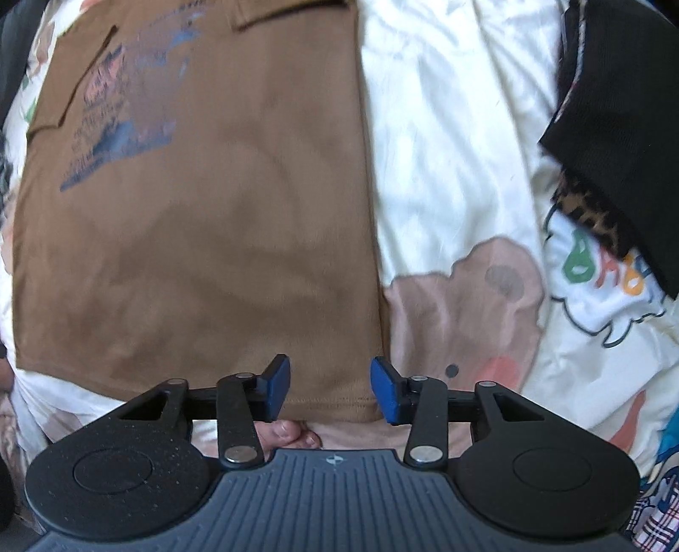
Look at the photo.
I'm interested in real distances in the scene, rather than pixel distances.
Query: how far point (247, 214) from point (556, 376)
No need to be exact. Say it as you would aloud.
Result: Two hundred eighty millimetres.
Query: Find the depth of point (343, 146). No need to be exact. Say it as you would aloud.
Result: Two hundred twenty-six millimetres.
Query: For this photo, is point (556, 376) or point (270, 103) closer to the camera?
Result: Point (556, 376).
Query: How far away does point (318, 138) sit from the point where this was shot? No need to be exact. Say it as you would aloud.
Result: Two hundred thirty-four millimetres.
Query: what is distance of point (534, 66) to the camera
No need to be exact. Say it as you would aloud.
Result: One hundred sixty-nine millimetres.
